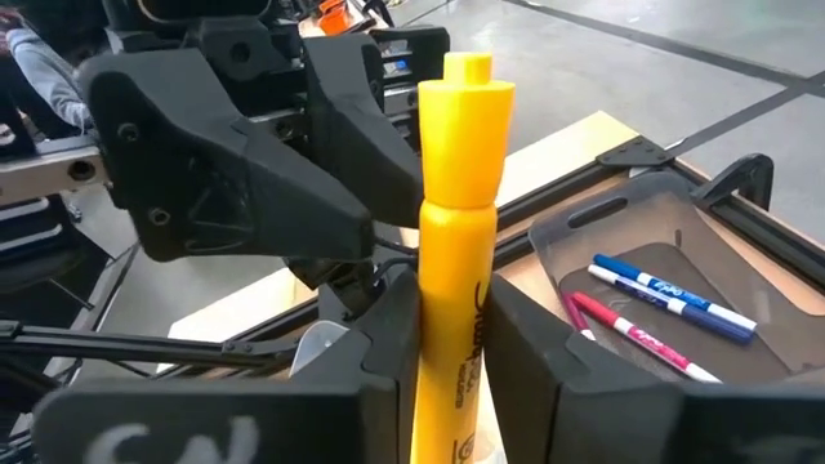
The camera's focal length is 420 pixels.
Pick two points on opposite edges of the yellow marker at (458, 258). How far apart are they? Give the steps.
True size ≈ 1.7 cm
Endpoints: (418, 257), (493, 259)
Apparent size = sqrt((493 - 418)^2 + (259 - 257)^2) = 75 px
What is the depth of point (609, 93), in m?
2.216
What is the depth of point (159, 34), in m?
0.137
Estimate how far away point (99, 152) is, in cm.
11.7
